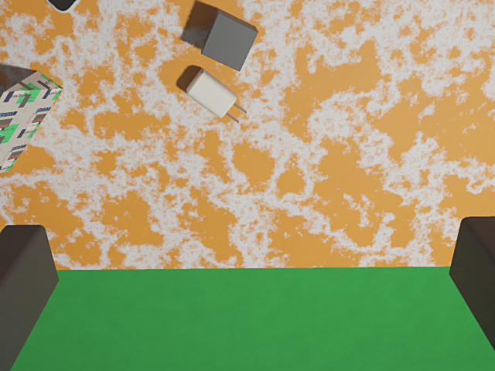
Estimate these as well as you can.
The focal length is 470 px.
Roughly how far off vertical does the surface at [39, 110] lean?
19 deg

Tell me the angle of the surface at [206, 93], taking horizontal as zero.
0 deg

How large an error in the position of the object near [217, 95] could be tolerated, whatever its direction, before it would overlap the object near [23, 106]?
12 centimetres

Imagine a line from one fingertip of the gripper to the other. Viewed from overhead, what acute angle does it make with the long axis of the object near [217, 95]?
40 deg

